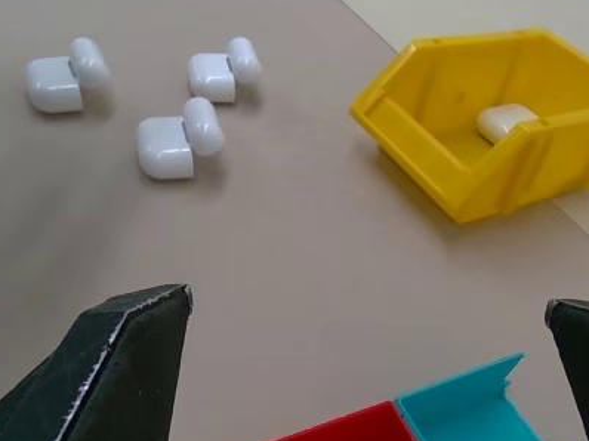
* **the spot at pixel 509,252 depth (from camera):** 356 mm
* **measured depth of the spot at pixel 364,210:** 366 mm
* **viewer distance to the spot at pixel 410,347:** 287 mm
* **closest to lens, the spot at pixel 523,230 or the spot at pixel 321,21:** The spot at pixel 523,230
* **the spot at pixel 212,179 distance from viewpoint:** 371 mm
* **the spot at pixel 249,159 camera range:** 393 mm
